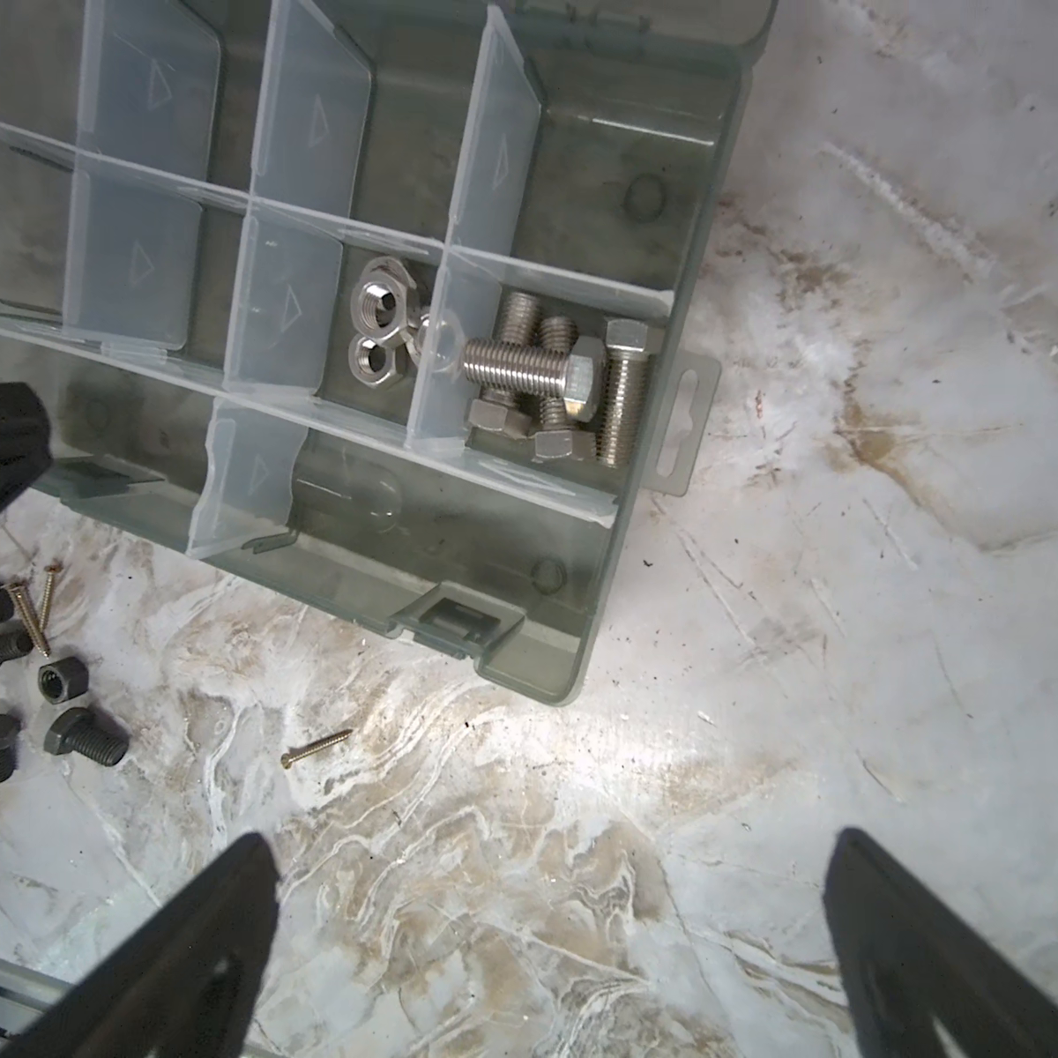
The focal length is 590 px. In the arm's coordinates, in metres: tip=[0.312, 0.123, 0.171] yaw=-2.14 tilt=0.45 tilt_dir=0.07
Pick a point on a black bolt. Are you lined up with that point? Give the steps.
Black bolt: pixel (74, 736)
Going straight down, the gripper lands at: (652, 614)
Gap right in the image ≈ -0.300 m
Gap up in the image ≈ -0.075 m
Image right, in the arm's axes = (cos(yaw), sin(yaw)) = (cos(-2.14), sin(-2.14)) = (-0.539, -0.842)
Image up, in the arm's axes = (-sin(yaw), cos(yaw)) = (0.842, -0.539)
Move = gap right * image right + gap up * image up = -0.300 * (-0.539, -0.842) + (-0.075) * (0.842, -0.539) = (0.099, 0.293) m
New position = tip + move = (0.312, 0.123) + (0.099, 0.293) = (0.411, 0.416) m
Distance to move = sqrt(0.099^2 + 0.293^2) = 0.309 m
Lined up (within 0.02 m)? 0.309 >= 0.02, so no
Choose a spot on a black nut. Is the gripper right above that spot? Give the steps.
Black nut: pixel (63, 677)
Going straight down, the gripper lands at: (652, 614)
Gap right in the image ≈ -0.308 m
Gap up in the image ≈ -0.047 m
Image right, in the arm's axes = (cos(yaw), sin(yaw)) = (cos(-2.14), sin(-2.14)) = (-0.539, -0.842)
Image up, in the arm's axes = (-sin(yaw), cos(yaw)) = (0.842, -0.539)
Move = gap right * image right + gap up * image up = -0.308 * (-0.539, -0.842) + (-0.047) * (0.842, -0.539) = (0.126, 0.285) m
New position = tip + move = (0.312, 0.123) + (0.126, 0.285) = (0.438, 0.408) m
Distance to move = sqrt(0.126^2 + 0.285^2) = 0.312 m
Lined up (within 0.02 m)? 0.312 >= 0.02, so no
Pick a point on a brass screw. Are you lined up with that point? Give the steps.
Brass screw: pixel (345, 733)
Going straight down, the gripper lands at: (652, 614)
Gap right in the image ≈ -0.147 m
Gap up in the image ≈ -0.063 m
Image right, in the arm's axes = (cos(yaw), sin(yaw)) = (cos(-2.14), sin(-2.14)) = (-0.539, -0.842)
Image up, in the arm's axes = (-sin(yaw), cos(yaw)) = (0.842, -0.539)
Move = gap right * image right + gap up * image up = -0.147 * (-0.539, -0.842) + (-0.063) * (0.842, -0.539) = (0.026, 0.158) m
New position = tip + move = (0.312, 0.123) + (0.026, 0.158) = (0.338, 0.281) m
Distance to move = sqrt(0.026^2 + 0.158^2) = 0.160 m
Lined up (within 0.02 m)? 0.160 >= 0.02, so no
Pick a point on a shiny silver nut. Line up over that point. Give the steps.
Shiny silver nut: pixel (380, 365)
Going straight down, the gripper lands at: (652, 614)
Gap right in the image ≈ -0.117 m
Gap up in the image ≈ 0.097 m
Image right, in the arm's axes = (cos(yaw), sin(yaw)) = (cos(-2.14), sin(-2.14)) = (-0.539, -0.842)
Image up, in the arm's axes = (-sin(yaw), cos(yaw)) = (0.842, -0.539)
Move = gap right * image right + gap up * image up = -0.117 * (-0.539, -0.842) + 0.097 * (0.842, -0.539) = (0.145, 0.046) m
New position = tip + move = (0.312, 0.123) + (0.145, 0.046) = (0.457, 0.169) m
Distance to move = sqrt(0.145^2 + 0.046^2) = 0.152 m
Lined up before the move (within 0.02 m)? 0.152 >= 0.02, so no
